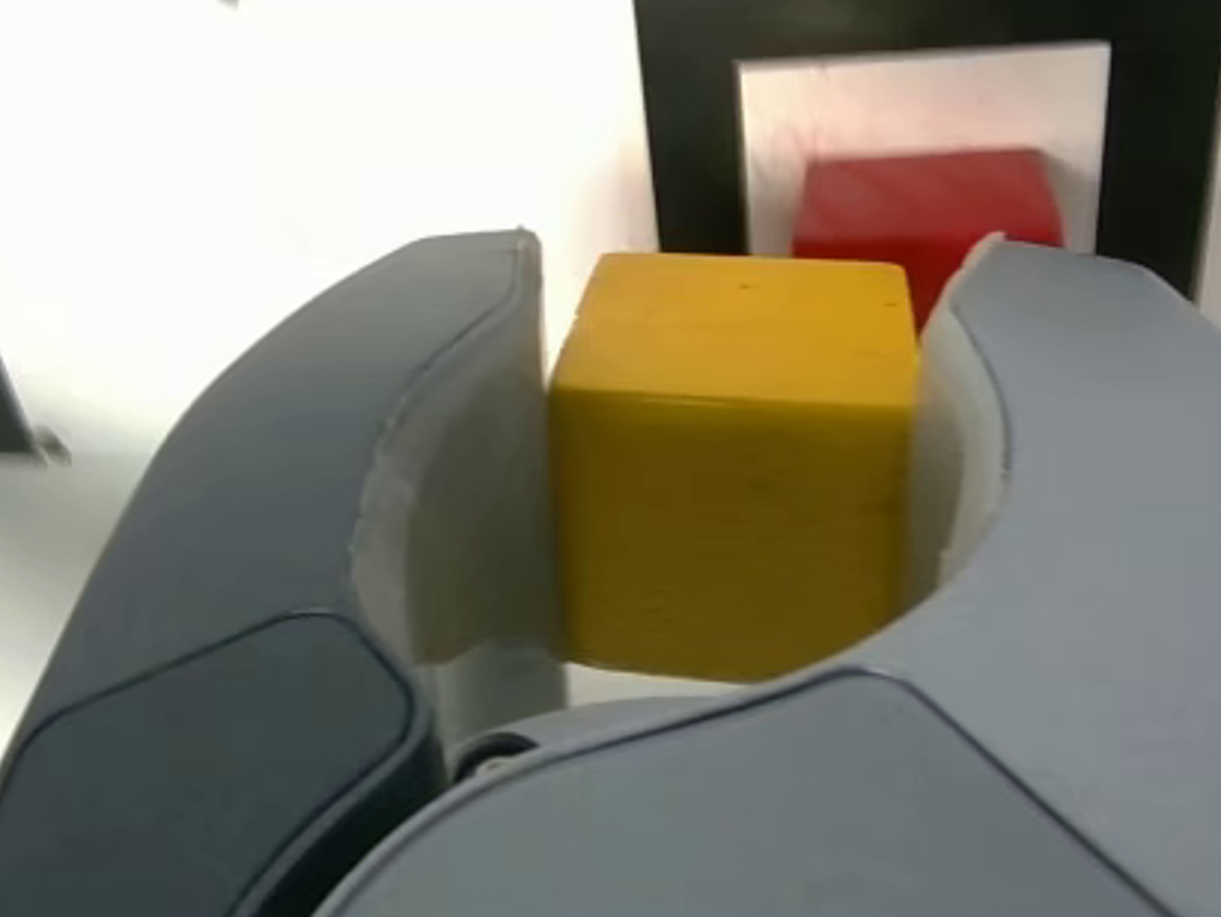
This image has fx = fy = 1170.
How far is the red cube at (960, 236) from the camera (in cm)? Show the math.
Actual size ~ 4.0 cm
Endpoints: (793, 248), (1060, 230)
Size in pixels = sqrt((1060 - 793)**2 + (248 - 230)**2) = 268 px
Distance = focal length * actual size / size in pixels = 1170 * 4.0 / 268 = 17.5 cm
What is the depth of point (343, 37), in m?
0.226
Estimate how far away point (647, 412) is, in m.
0.121
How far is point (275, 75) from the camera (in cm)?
23.4
